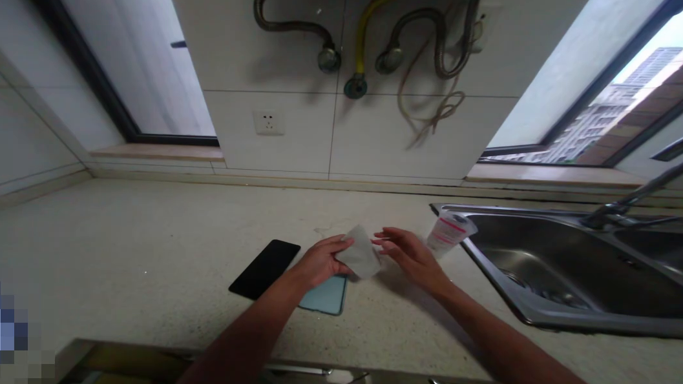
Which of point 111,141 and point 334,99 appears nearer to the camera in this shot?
point 334,99

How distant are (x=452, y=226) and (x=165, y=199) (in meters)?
0.82

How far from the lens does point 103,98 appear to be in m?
0.66

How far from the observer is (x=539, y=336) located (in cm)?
33.4

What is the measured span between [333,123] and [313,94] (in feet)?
0.36

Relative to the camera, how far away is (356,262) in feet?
1.14

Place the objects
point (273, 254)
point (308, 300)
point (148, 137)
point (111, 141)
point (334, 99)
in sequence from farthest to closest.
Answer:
1. point (148, 137)
2. point (111, 141)
3. point (334, 99)
4. point (273, 254)
5. point (308, 300)

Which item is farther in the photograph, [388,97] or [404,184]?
[404,184]

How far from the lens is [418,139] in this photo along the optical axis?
64.1 centimetres

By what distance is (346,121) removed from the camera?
0.60 meters

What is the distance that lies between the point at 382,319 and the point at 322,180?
1.751 feet

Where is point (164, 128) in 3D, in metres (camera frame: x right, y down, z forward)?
(-0.843, -0.399, 0.874)

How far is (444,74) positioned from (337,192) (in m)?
0.47

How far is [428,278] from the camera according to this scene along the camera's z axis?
0.30m

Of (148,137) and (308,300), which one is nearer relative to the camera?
(308,300)

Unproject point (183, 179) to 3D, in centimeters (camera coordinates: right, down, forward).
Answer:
(-61.5, -6.4, 70.9)

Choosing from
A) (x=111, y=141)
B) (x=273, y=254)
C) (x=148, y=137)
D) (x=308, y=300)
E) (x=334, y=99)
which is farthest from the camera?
(x=148, y=137)

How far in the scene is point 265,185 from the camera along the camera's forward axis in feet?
2.38

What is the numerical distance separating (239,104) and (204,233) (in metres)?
0.47

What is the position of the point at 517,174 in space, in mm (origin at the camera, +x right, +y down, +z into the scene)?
(626, -79, 832)

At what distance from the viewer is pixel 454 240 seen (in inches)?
16.28

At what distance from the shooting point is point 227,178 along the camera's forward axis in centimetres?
71.2

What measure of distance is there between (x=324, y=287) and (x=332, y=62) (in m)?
0.62
